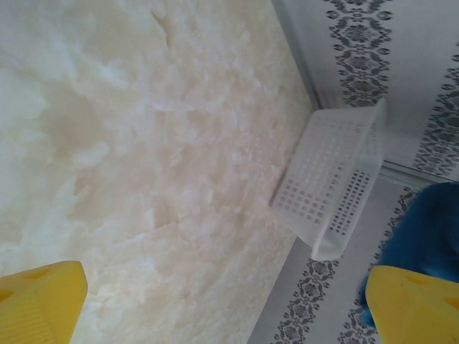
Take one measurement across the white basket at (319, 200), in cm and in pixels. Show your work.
Physical size ≈ 21.6 cm
Edges: (301, 239), (361, 107)
Apparent size = √((361 − 301)² + (239 − 107)²) = 145 px
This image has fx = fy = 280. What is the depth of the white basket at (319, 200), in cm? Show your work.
Distance = focal length × physical size / apparent size = 280 × 21.6 / 145 = 41.7 cm
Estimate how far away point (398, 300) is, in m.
0.079
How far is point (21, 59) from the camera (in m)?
0.145
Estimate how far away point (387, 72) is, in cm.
37.8
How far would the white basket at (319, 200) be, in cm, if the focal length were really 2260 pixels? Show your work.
Distance = focal length × physical size / apparent size = 2260 × 21.6 / 145 = 336.7 cm
